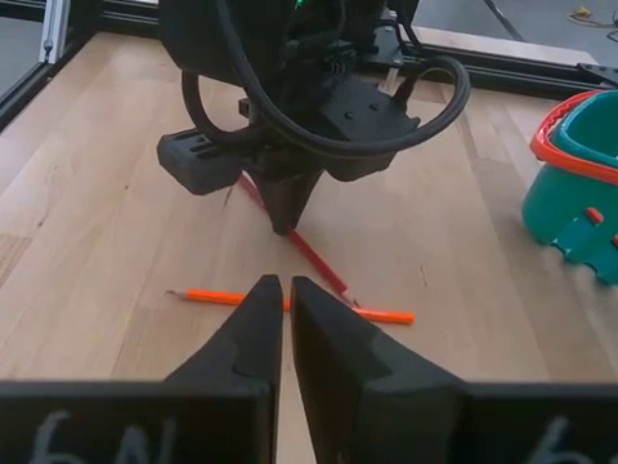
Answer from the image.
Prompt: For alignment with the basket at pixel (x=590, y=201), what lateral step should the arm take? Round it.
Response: right 25 centimetres

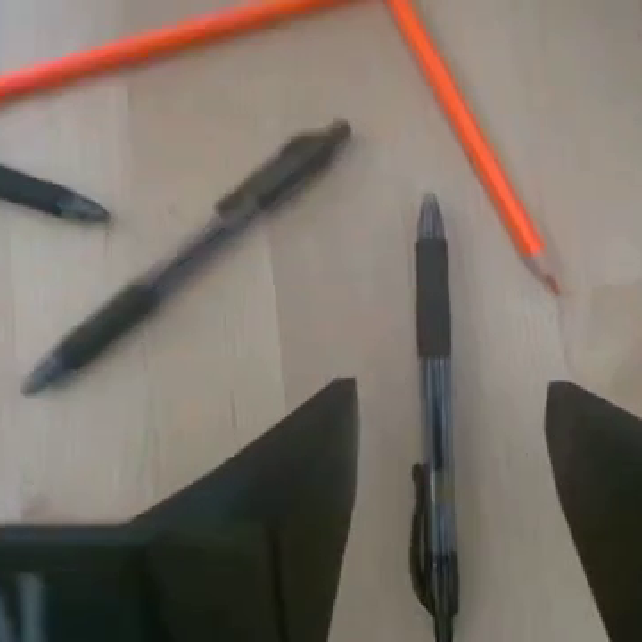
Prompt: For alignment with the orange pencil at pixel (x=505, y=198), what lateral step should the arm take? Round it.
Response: right 2 centimetres

